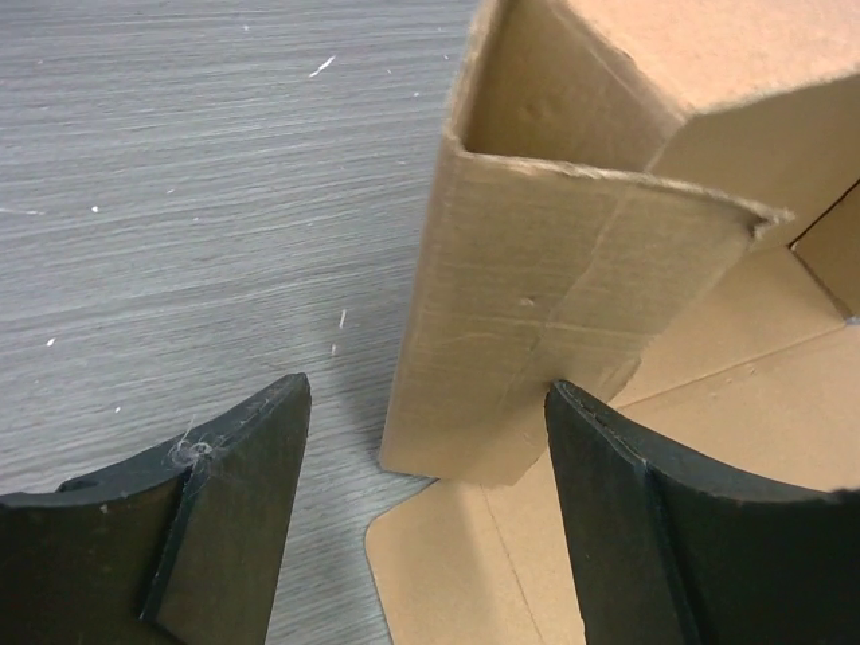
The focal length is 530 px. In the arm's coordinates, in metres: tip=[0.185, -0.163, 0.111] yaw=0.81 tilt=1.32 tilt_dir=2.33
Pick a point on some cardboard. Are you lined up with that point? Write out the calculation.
Cardboard: at (559, 262)
Where the gripper would land, going straight down: (422, 385)
Gap right in the image ~ 0.016 m
Gap up in the image ~ 0.007 m
Image right, in the arm's axes = (cos(yaw), sin(yaw)) = (cos(0.81), sin(0.81)) = (0.689, 0.724)
Image up, in the arm's axes = (-sin(yaw), cos(yaw)) = (-0.724, 0.689)
Move = gap right * image right + gap up * image up = 0.016 * (0.689, 0.724) + 0.007 * (-0.724, 0.689) = (0.006, 0.016) m
Target = tip + move = (0.185, -0.163) + (0.006, 0.016) = (0.191, -0.147) m
Length of the move = sqrt(0.006**2 + 0.016**2) = 0.017 m
Lined up (within 0.02 m)? 0.017 < 0.02, so yes
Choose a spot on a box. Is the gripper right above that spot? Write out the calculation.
Box: at (739, 90)
Where the gripper would land, going straight down: (422, 385)
Gap right in the image ~ 0.040 m
Gap up in the image ~ 0.029 m
Image right, in the arm's axes = (cos(yaw), sin(yaw)) = (cos(0.81), sin(0.81)) = (0.689, 0.724)
Image up, in the arm's axes = (-sin(yaw), cos(yaw)) = (-0.724, 0.689)
Move = gap right * image right + gap up * image up = 0.040 * (0.689, 0.724) + 0.029 * (-0.724, 0.689) = (0.007, 0.049) m
Target = tip + move = (0.185, -0.163) + (0.007, 0.049) = (0.192, -0.114) m
Length of the move = sqrt(0.007**2 + 0.049**2) = 0.049 m
Lined up (within 0.02 m)? 0.049 >= 0.02, so no
